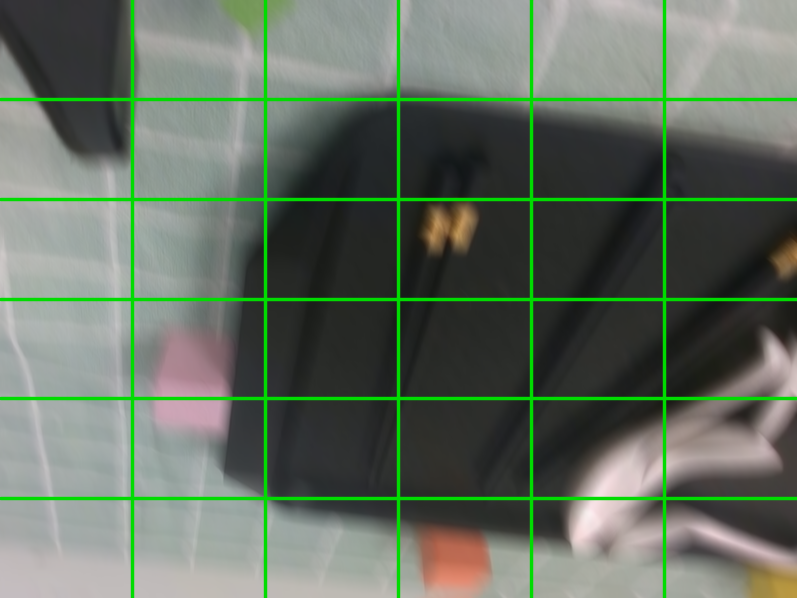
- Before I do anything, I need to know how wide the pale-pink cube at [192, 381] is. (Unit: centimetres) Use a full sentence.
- In reality, the pale-pink cube at [192, 381] is 4 centimetres wide.
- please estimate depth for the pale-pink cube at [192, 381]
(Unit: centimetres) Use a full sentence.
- The camera sees the pale-pink cube at [192, 381] at a depth of 35 centimetres.
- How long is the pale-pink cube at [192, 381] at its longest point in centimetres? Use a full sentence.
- Measured end to end, the pale-pink cube at [192, 381] is approximately 5 centimetres.
